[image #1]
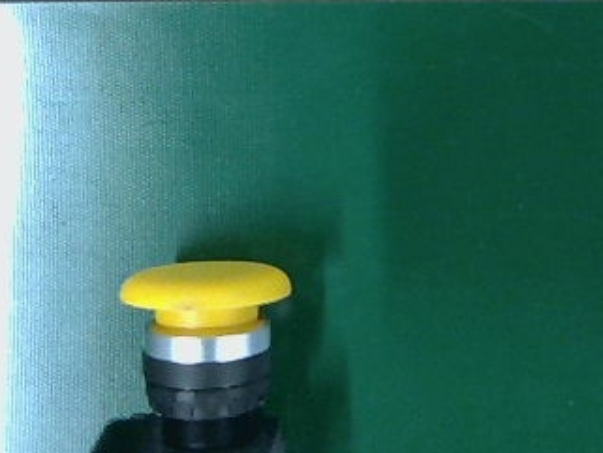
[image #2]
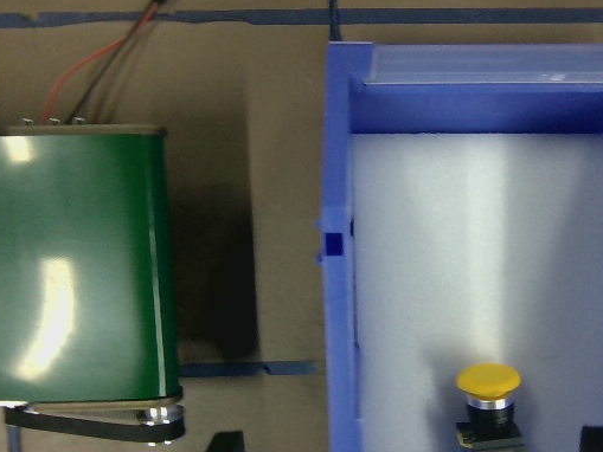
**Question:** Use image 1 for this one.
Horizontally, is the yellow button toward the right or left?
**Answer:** left

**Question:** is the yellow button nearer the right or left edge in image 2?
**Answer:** right

